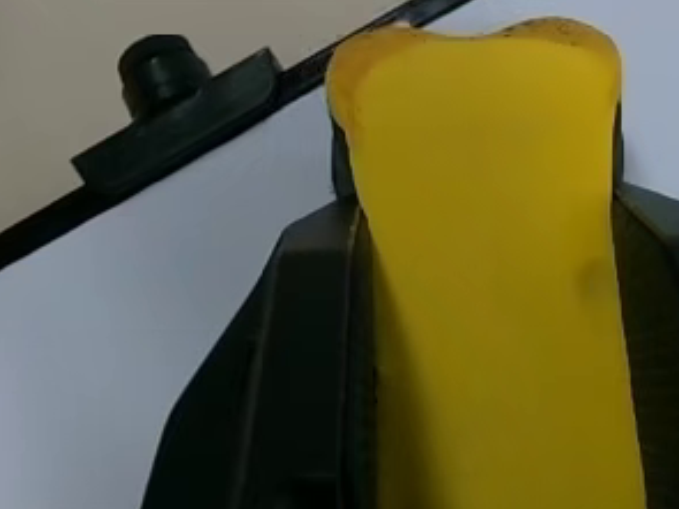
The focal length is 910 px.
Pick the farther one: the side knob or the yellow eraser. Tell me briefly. I think the side knob.
